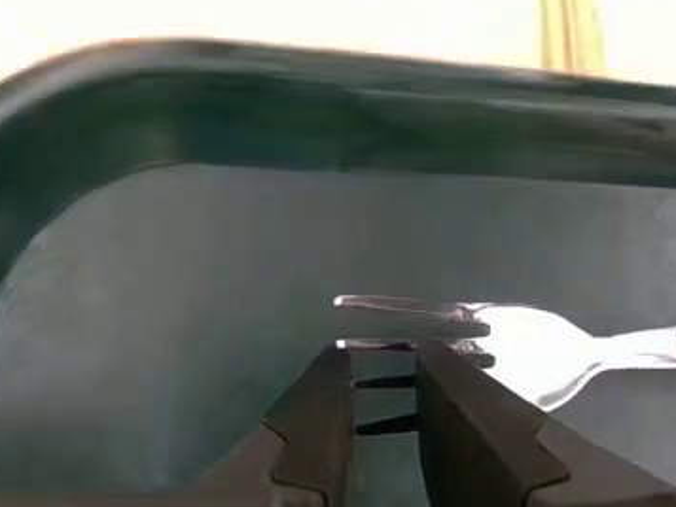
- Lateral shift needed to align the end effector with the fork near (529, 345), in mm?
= 39 to the right
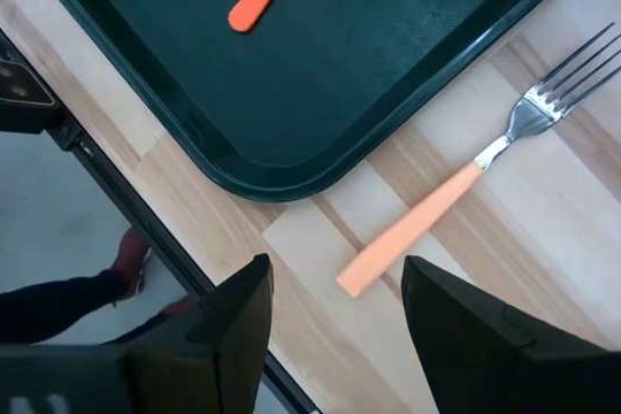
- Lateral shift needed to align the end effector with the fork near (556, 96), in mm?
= 139 to the right
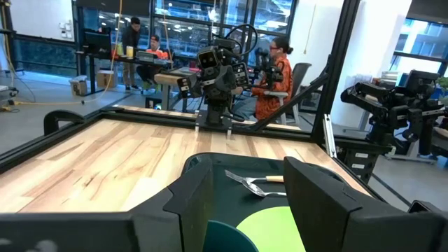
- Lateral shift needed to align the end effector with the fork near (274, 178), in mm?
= 95 to the right
